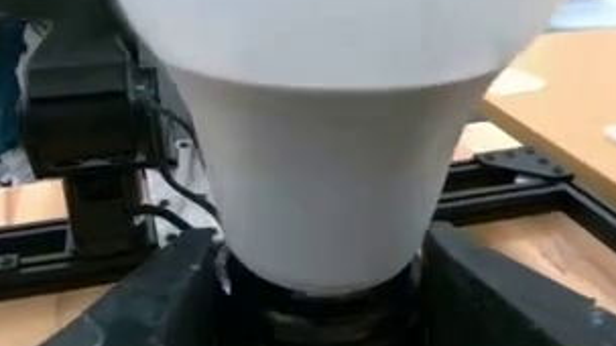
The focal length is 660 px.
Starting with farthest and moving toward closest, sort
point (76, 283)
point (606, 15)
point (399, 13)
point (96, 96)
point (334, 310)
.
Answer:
point (606, 15) > point (76, 283) > point (96, 96) > point (334, 310) > point (399, 13)

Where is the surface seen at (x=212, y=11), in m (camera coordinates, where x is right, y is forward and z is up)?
(-0.009, 0.062, 0.016)

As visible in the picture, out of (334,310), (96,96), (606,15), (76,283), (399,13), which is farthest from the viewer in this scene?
(606,15)

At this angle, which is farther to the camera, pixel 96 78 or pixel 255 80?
pixel 96 78

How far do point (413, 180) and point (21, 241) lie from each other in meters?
0.467

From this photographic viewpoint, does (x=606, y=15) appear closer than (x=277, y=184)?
No

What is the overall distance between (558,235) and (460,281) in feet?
1.529

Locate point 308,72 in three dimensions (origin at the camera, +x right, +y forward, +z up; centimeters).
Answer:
(0.0, 6.2, 1.0)

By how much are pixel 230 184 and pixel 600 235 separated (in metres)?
0.494

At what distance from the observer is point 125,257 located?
471 mm

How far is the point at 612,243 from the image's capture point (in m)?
0.505

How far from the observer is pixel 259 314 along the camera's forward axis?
8.9cm

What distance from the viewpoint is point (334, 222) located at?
8.0cm

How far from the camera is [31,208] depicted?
55.9 cm

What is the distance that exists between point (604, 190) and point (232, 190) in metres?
0.601

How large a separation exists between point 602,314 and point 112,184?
40.8 centimetres

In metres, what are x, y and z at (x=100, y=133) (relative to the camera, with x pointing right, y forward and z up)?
(-0.135, 0.416, 0.026)

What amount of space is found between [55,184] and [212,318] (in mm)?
557

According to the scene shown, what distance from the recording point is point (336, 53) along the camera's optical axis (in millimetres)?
62

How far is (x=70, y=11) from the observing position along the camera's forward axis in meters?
0.108

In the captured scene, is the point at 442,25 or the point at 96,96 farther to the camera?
the point at 96,96

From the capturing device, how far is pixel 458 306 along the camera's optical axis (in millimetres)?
91

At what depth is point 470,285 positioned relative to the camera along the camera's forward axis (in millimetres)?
87
